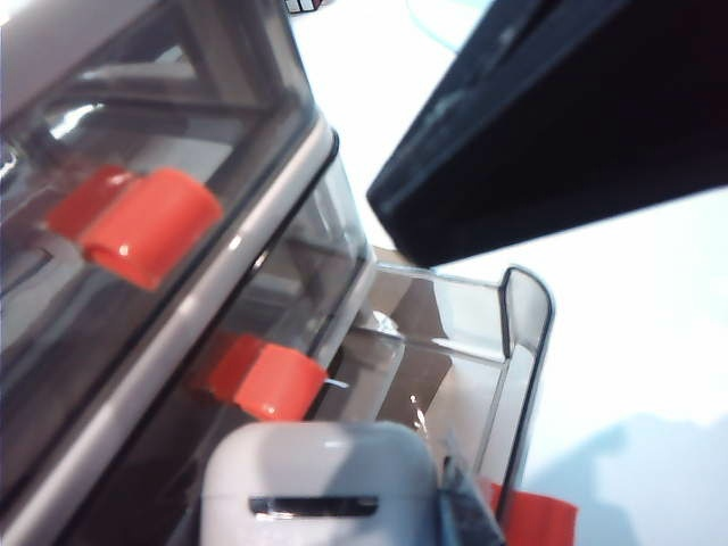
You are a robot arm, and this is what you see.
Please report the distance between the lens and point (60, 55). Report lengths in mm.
73 millimetres

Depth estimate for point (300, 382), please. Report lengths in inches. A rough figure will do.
5 inches

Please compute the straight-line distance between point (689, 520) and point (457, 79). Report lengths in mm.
239 millimetres

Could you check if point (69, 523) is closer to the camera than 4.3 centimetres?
No

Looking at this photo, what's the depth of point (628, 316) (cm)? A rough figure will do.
29 centimetres

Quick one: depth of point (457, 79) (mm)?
60 millimetres

